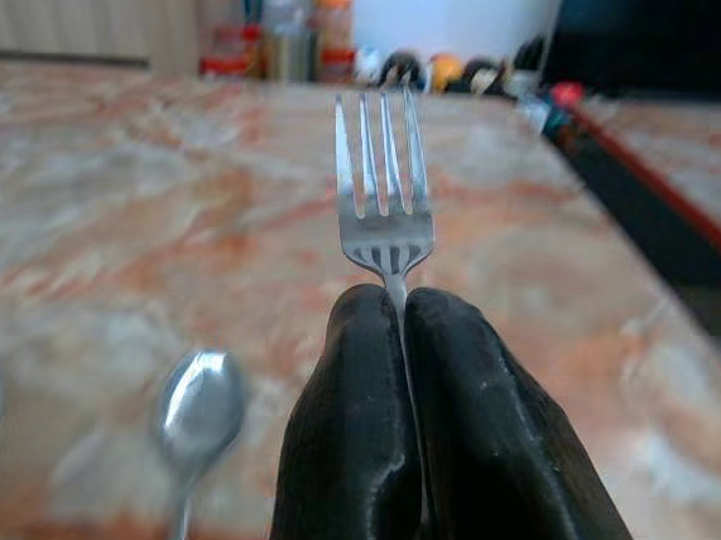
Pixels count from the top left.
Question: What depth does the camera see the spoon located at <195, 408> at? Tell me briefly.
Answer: Estimated at 0.226 m.

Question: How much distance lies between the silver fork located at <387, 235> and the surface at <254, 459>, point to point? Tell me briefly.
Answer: Around 0.143 m.

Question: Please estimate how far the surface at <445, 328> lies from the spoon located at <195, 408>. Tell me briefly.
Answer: Just about 0.181 m.

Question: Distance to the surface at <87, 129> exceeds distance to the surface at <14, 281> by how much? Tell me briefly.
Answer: 0.244 m more distance.

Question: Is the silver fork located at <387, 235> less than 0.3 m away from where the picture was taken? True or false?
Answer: true

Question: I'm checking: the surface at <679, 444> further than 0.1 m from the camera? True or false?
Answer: true

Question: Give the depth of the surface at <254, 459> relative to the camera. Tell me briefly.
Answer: About 0.221 m from the camera.

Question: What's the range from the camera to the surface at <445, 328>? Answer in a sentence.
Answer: That's 0.077 m.

